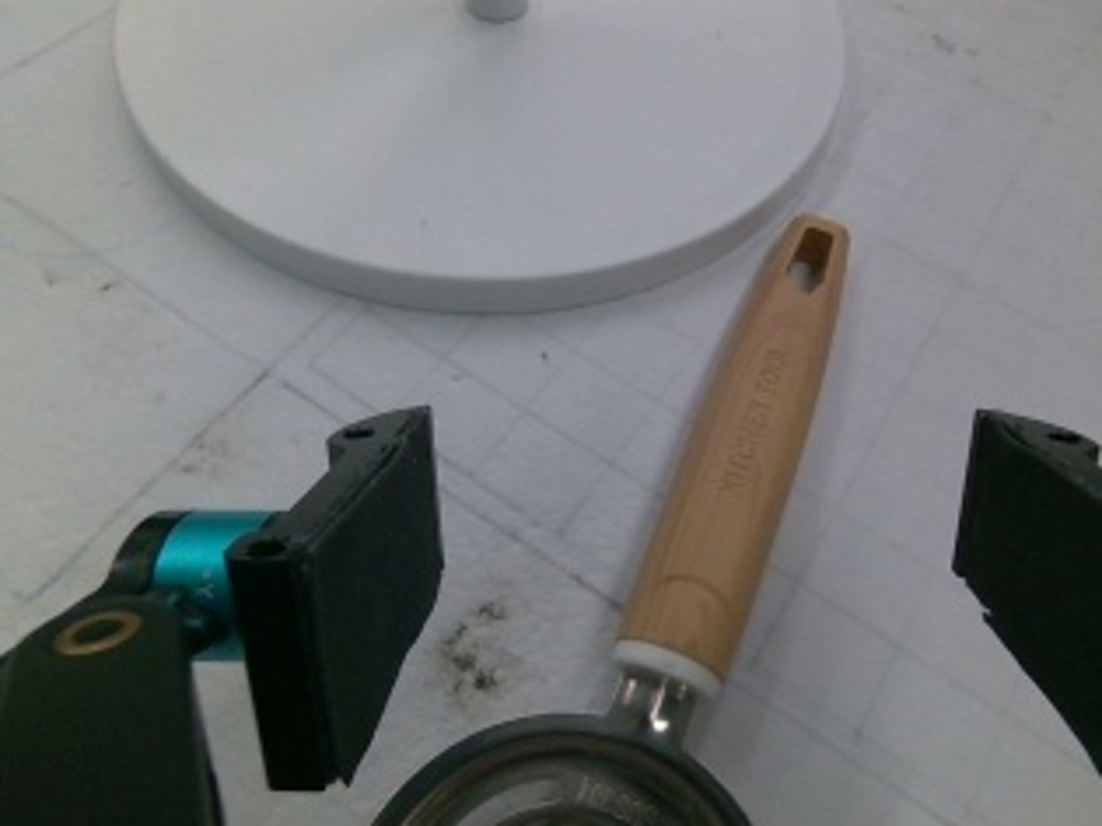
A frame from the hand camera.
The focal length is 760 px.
how wide the wooden handle located at (739, 460) is (centimeters)?
Answer:
2 centimeters.
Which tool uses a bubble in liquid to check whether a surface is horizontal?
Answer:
A spirit level
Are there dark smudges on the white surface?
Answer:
Yes, there are
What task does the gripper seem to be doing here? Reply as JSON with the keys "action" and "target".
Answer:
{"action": "reaching to grasp", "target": "kitchen tool"}
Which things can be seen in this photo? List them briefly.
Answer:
Kitchen tool, round white base, black gripper jaws, marked white surface
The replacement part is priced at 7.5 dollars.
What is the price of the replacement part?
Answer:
The replacement part costs 7.5 dollars.
